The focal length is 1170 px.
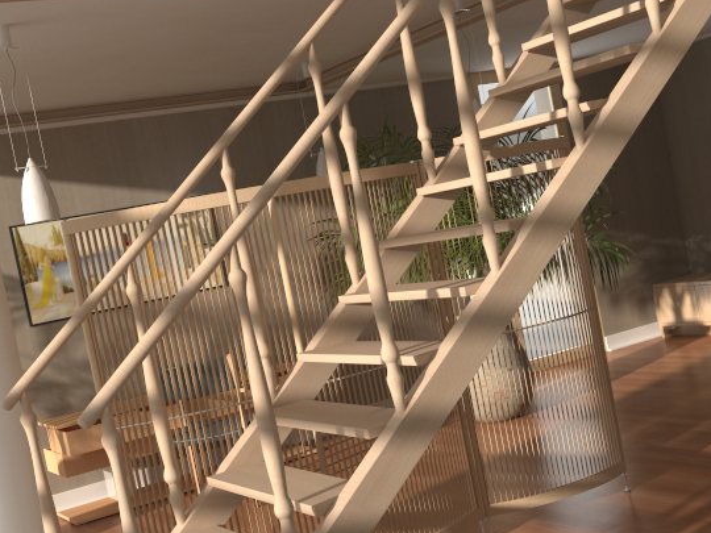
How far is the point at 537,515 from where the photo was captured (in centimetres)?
517

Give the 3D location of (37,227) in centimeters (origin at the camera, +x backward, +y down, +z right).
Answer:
(-744, -24, -197)

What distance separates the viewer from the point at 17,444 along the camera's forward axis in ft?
13.3

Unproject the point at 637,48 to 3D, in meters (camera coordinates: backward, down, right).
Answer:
(-3.97, -0.75, 0.97)

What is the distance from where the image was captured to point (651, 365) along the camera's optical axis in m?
8.43

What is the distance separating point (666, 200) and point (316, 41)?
14.5ft

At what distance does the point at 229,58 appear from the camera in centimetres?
670

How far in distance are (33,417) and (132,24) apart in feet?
6.91

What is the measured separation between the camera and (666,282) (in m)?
9.57

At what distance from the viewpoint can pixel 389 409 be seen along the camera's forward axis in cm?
367

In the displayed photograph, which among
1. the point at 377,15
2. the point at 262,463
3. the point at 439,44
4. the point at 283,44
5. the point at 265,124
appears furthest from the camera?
the point at 265,124

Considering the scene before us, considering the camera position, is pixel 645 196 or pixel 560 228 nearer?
pixel 560 228

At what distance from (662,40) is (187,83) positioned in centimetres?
406

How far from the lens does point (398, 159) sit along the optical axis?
7.51 metres

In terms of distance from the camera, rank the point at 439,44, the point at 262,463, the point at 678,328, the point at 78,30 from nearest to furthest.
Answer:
1. the point at 262,463
2. the point at 78,30
3. the point at 439,44
4. the point at 678,328

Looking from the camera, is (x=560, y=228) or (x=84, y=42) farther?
(x=84, y=42)

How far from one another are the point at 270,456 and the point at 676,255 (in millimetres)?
7394

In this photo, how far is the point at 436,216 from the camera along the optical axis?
4.56 m

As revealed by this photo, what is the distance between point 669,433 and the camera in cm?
620

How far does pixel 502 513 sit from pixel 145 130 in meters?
4.00

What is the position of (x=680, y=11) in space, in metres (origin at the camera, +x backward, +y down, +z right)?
(-3.97, -0.88, 1.12)

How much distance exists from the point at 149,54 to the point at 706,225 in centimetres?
548

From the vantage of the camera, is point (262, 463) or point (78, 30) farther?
point (78, 30)
